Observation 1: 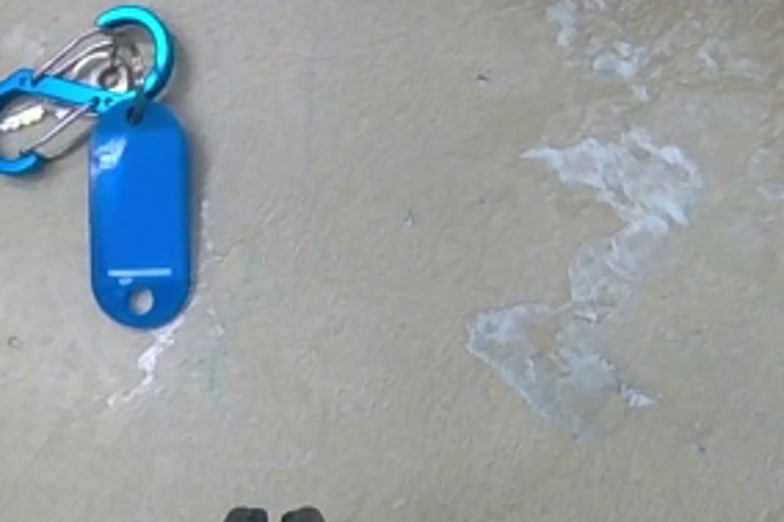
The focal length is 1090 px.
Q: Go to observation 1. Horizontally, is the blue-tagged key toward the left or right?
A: left
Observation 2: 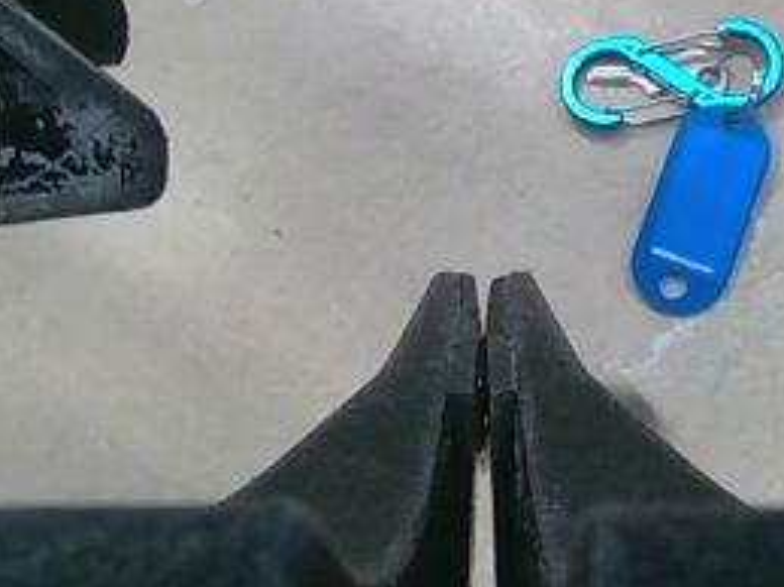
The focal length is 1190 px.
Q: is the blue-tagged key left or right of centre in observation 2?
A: right
